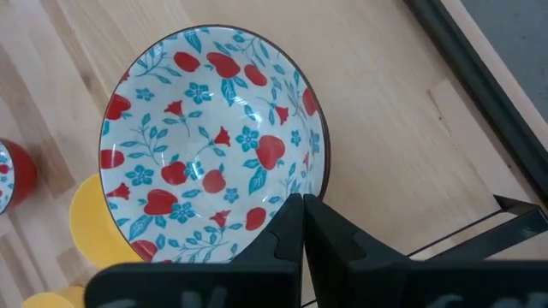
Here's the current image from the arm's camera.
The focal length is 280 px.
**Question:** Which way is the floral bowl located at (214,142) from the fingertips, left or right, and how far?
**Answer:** 4.6 centimeters to the left.

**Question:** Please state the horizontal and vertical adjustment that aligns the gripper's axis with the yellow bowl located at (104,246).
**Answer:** 23.5 centimeters to the left and 18.3 centimeters down.

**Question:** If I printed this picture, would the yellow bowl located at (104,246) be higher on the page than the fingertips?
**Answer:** No.

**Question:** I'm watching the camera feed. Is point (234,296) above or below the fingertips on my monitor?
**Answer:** Below.

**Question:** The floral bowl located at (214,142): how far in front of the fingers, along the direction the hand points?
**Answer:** 6.0 centimeters.

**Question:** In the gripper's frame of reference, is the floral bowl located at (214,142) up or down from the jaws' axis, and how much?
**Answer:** 0.6 centimeters up.

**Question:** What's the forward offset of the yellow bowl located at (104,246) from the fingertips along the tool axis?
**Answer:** 19.9 centimeters.

